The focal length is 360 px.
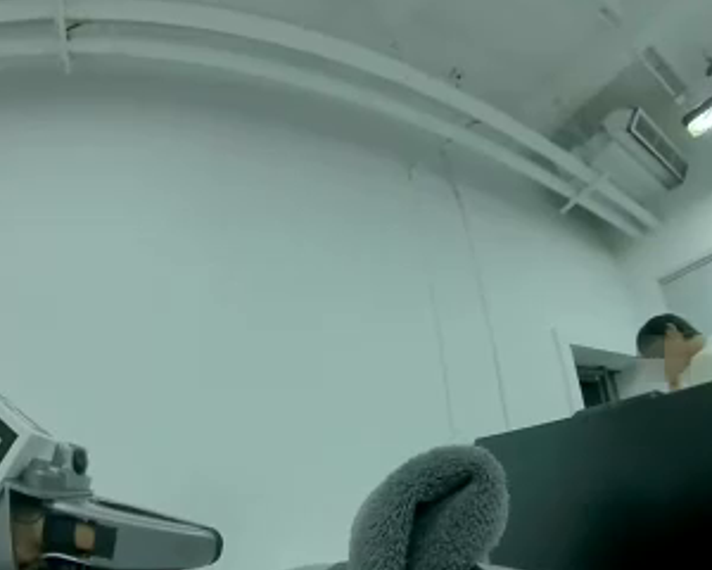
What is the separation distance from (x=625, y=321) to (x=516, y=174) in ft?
4.62

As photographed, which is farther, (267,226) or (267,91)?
(267,91)

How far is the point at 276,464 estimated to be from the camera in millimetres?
1044

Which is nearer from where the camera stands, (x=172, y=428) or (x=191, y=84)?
(x=172, y=428)

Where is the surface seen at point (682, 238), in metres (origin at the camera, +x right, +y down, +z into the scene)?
(2.498, -0.517, 2.212)

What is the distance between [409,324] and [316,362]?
0.45m

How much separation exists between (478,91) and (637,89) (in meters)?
1.28

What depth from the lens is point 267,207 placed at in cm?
155.5

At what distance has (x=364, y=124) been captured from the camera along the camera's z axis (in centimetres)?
212.6

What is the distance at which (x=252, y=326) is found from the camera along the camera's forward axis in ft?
4.14

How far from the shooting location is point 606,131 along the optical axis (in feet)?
7.14

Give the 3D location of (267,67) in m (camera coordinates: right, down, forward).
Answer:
(-0.398, -0.965, 1.547)

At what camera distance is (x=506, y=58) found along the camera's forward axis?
219.6 cm

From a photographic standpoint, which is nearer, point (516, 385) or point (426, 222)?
point (516, 385)

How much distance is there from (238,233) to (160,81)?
107.7cm

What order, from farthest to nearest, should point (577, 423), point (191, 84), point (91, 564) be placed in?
point (191, 84) → point (577, 423) → point (91, 564)

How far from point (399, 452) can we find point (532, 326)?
1.10 metres

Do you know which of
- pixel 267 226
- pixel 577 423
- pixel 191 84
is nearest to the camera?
pixel 577 423

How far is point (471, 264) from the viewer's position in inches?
73.08

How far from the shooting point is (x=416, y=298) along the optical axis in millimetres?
1601

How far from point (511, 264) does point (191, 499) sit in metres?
1.94

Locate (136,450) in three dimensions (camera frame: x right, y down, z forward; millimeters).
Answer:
(-674, 453, 925)

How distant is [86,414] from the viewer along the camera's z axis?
925mm
